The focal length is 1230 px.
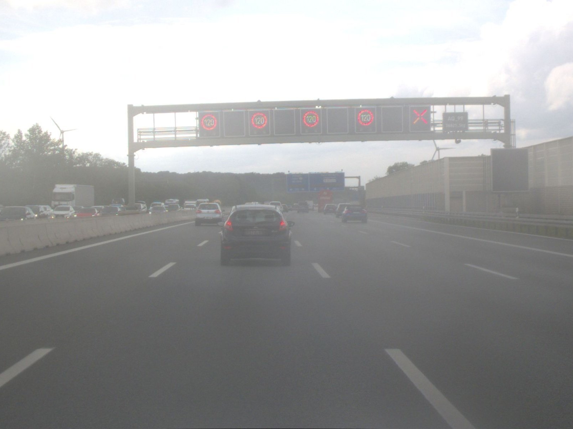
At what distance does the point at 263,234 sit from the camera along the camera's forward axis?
27.2m

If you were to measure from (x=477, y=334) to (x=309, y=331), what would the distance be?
76.8 inches

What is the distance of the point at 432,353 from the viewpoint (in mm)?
12326

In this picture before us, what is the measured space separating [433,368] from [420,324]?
400 centimetres

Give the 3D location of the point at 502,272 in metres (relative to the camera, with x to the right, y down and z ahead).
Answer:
(4.77, 1.28, 27.19)

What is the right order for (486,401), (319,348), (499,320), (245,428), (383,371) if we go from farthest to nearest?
(499,320)
(319,348)
(383,371)
(486,401)
(245,428)

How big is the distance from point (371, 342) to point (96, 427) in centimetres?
542

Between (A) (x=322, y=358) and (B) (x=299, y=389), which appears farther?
(A) (x=322, y=358)

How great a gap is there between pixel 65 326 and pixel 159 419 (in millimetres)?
6568

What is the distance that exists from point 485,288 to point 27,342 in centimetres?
1071

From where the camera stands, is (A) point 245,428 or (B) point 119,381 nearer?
(A) point 245,428

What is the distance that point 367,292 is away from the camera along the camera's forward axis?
20745 mm

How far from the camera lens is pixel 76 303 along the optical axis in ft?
59.7

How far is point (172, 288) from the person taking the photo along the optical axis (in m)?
21.4

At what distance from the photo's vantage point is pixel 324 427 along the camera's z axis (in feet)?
27.4

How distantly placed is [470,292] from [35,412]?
42.1 feet

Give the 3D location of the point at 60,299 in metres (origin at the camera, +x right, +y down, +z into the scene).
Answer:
(-3.50, 1.31, 18.94)

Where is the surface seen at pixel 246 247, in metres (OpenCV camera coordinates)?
(-0.88, 0.72, 27.09)

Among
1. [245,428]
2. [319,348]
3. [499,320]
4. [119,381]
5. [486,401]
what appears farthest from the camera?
[499,320]

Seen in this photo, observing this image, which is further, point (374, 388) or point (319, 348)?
point (319, 348)

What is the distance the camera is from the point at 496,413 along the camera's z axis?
8.82m

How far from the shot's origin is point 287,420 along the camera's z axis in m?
8.54

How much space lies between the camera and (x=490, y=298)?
19.6 m
